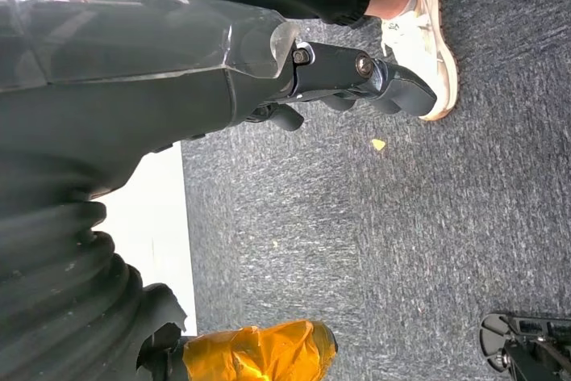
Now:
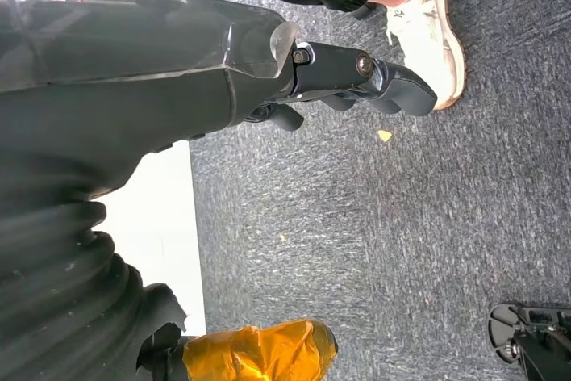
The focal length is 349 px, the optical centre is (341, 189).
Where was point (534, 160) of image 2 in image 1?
[525, 172]
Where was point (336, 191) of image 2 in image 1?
[330, 199]
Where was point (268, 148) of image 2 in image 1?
[262, 153]
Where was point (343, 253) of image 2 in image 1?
[337, 260]
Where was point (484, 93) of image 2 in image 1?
[476, 105]
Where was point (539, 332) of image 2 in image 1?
[529, 343]
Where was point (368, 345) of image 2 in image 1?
[361, 352]
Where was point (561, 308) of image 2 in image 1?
[551, 318]
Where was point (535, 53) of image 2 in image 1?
[527, 68]
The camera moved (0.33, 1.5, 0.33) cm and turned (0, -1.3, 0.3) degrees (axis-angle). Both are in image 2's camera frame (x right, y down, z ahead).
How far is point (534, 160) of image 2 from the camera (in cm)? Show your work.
Same point in image 1: (525, 172)
Lens distortion: small
Corrected for the turn = (525, 172) rotated by (0, 1.3, -0.3) degrees = (535, 171)
Shift in y = 171 − 160 = 11 px
Pixels from centre = 171 − 189 = -18 px
Depth = (focal length × move down − pixels from centre × move ahead) / shift = (349 × 1.5 − (-18) × 0.33) / 11 = (523.5 − (-5.94)) / 11 = 529.44 / 11 = 48.1 cm
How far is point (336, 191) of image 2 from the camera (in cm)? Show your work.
Same point in image 1: (330, 199)
Lens distortion: small
Corrected for the turn = (330, 199) rotated by (0, 1.3, -0.3) degrees = (338, 199)
Shift in y = 199 − 191 = 8 px, too small to triangulate
Depth ≈ 72.2 cm
